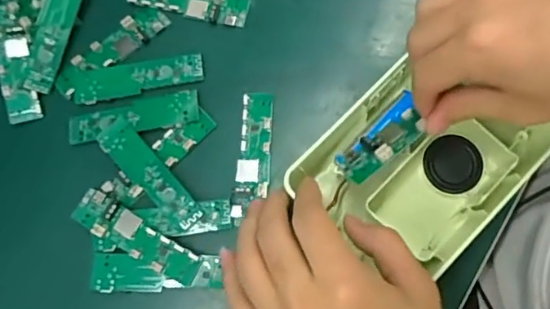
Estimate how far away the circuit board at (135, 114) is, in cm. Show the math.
Endpoints: (69, 130), (198, 104)
Actual size: about 9.3 cm
Apparent size = sqrt((198 - 69)^2 + (130 - 104)^2) = 132 px
Focal length: about 520 px
Depth = focal length * actual size / apparent size = 520 * 9.3 / 132 = 36.6 cm
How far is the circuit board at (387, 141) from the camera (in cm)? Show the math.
Endpoints: (344, 173), (418, 117)
Actual size: about 5.6 cm
Apparent size = sqrt((418 - 344)^2 + (173 - 117)^2) = 93 px
Depth = focal length * actual size / apparent size = 520 * 5.6 / 93 = 31.3 cm
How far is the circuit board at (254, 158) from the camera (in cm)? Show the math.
Endpoints: (252, 93), (236, 225)
Actual size: about 9.2 cm
Apparent size = sqrt((252 - 236)^2 + (225 - 93)^2) = 133 px
Depth = focal length * actual size / apparent size = 520 * 9.2 / 133 = 36.0 cm
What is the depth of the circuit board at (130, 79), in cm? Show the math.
Endpoints: (74, 90), (203, 66)
Actual size: about 9.5 cm
Apparent size = sqrt((203 - 74)^2 + (90 - 66)^2) = 131 px
Depth = focal length * actual size / apparent size = 520 * 9.5 / 131 = 37.7 cm
